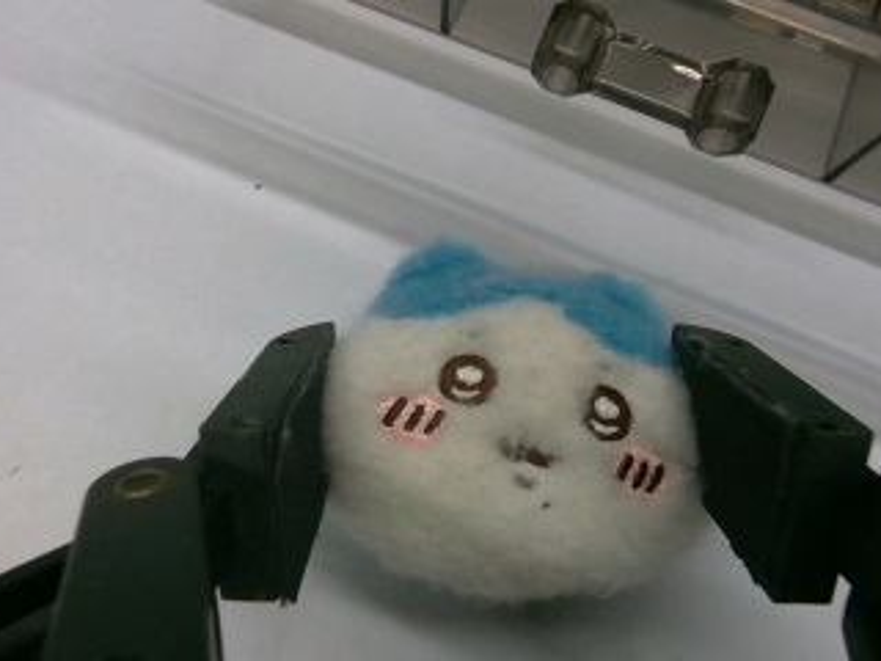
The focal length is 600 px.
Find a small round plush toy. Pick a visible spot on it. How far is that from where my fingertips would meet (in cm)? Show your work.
Where the fingertips would meet: pixel (497, 376), depth ≈ 11.2 cm
Small round plush toy: pixel (513, 461), depth ≈ 8.0 cm
Ahead = object depth - fingertip depth = 8.0 - 11.2 = -3.2 cm
Right of the fingertips ≈ 0.0 cm
Down from the fingertips ≈ 0.9 cm
Straight-line distance = √(ahead² + right² + down²) = √((-3.2)² + 0.0² + 0.9²) = 3.3 cm
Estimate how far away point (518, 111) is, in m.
0.141
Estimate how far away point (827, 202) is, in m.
0.137
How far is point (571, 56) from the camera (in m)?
0.087
